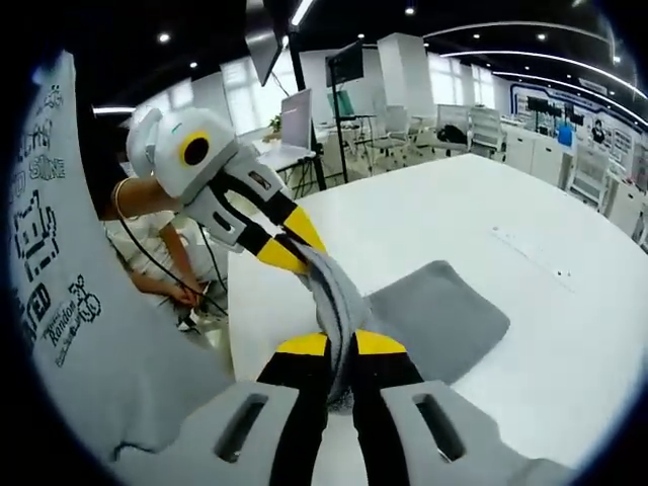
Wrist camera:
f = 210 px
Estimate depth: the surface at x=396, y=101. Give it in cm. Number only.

348.1

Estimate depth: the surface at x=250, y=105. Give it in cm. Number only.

345.0

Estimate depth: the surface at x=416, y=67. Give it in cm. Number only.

302.6

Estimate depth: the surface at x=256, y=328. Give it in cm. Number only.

31.3

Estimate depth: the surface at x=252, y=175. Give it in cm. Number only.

18.4

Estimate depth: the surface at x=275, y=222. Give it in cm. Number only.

18.0

